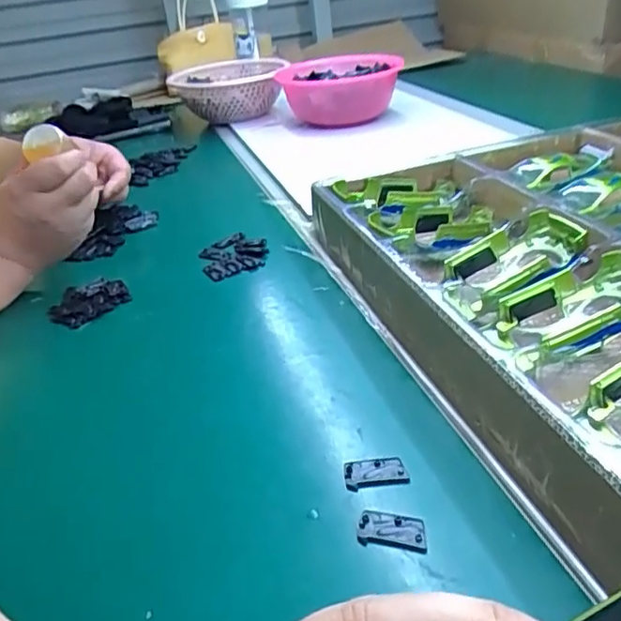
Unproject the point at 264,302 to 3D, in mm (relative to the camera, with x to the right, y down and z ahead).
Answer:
(-39, -7, 502)

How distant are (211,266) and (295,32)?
942 millimetres

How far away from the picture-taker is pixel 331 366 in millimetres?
419

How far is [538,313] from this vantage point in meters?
0.406

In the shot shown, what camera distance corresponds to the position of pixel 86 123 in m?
1.020

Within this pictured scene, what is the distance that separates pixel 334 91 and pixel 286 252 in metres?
0.332

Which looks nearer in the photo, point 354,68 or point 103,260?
point 103,260

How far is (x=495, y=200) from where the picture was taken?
547 mm

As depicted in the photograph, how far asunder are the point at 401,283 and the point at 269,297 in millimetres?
130

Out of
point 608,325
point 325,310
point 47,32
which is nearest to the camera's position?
point 608,325

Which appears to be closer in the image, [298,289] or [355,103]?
[298,289]

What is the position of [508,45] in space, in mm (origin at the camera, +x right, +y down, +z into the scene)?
(420, -561, 1278)

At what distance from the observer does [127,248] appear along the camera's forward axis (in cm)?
64.6

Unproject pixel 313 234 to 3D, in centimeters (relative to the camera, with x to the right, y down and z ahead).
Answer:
(0.3, -7.7, 60.8)

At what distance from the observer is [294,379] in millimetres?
409

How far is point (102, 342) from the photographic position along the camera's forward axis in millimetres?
515

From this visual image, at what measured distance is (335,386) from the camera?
15.78 inches

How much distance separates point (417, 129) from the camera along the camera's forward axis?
112.2cm

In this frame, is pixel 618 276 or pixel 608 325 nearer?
pixel 608 325

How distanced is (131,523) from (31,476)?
10.1 cm

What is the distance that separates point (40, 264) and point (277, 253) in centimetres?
21.6

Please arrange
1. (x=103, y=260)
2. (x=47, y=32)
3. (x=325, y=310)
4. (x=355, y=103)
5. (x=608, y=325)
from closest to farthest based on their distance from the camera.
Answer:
(x=608, y=325) → (x=325, y=310) → (x=103, y=260) → (x=355, y=103) → (x=47, y=32)

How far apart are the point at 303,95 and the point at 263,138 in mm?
182
